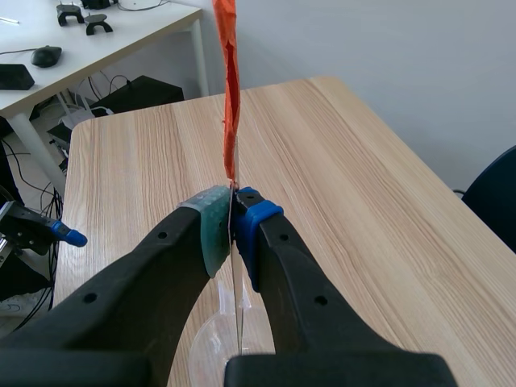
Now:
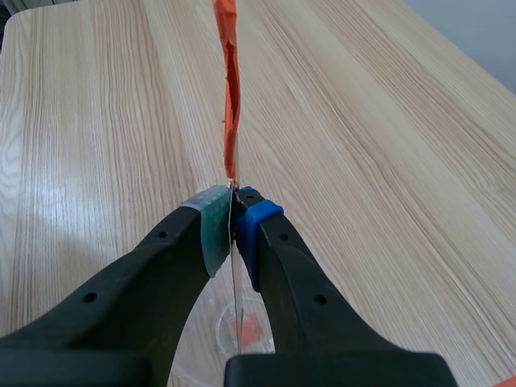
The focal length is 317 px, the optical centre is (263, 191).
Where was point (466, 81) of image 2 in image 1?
[420, 183]
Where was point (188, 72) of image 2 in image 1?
[208, 174]
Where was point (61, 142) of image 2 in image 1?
[114, 231]
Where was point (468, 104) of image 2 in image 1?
[420, 203]
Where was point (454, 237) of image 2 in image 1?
[402, 313]
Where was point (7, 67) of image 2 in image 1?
[74, 168]
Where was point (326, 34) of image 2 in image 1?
[315, 142]
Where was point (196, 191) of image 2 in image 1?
hidden
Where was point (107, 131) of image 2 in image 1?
[148, 223]
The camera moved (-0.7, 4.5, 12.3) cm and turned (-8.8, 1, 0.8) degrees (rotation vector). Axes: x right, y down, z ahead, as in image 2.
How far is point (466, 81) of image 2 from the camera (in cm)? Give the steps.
Match in image 1: (420, 183)
Lens distortion: small
With the camera's turn undone = (420, 183) rotated by (8.8, -1, -0.8) degrees = (415, 132)
Parallax in x = 415 - 466 = -51 px
Pixels from centre = 415 - 263 = 152 px
Depth = (focal length · move right - pixels from centre · move ahead) / parallax = (317 · (-0.7) - 152 · 12.3) / (-51) = (-221.9 - 1869.6) / (-51) = -2091.5 / (-51) = 41.0 cm
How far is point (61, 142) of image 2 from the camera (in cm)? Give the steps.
Match in image 1: (114, 231)
Lens distortion: small
With the camera's turn undone = (114, 231) rotated by (8.8, -1, -0.8) degrees = (109, 184)
Parallax in x = 109 - 61 = 48 px
Pixels from centre = 109 - 263 = -154 px
Depth = (focal length · move right - pixels from centre · move ahead) / parallax = (317 · (-0.7) - (-154) · 12.3) / 48 = (-221.9 - (-1894.2)) / 48 = 1672.3 / 48 = 34.8 cm
